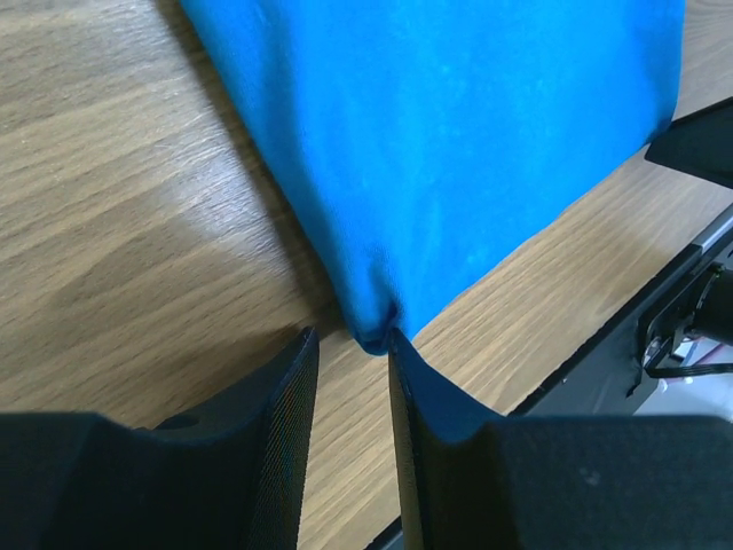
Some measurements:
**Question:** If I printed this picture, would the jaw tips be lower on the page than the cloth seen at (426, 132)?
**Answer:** Yes

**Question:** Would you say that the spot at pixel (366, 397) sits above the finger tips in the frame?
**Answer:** No

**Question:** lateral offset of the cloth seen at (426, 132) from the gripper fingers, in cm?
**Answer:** Right by 2.4 cm

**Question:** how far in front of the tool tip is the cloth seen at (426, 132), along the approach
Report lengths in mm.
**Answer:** Approximately 44 mm

